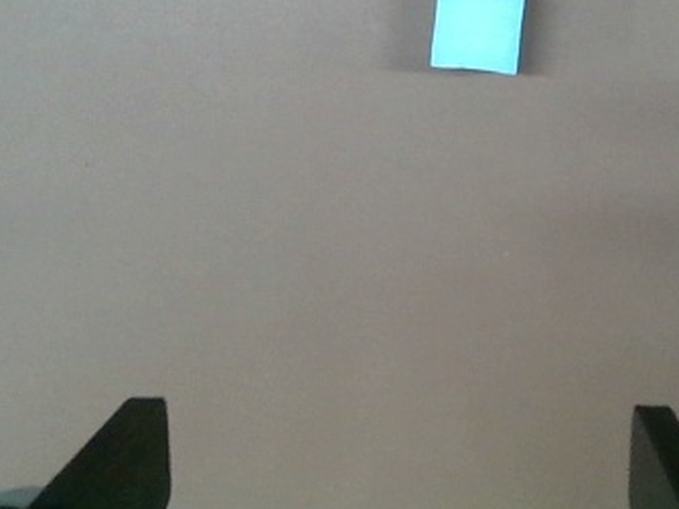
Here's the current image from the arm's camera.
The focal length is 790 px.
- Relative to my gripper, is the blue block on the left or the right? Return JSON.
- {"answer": "right"}
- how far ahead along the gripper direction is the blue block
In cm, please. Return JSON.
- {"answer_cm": 39.6}
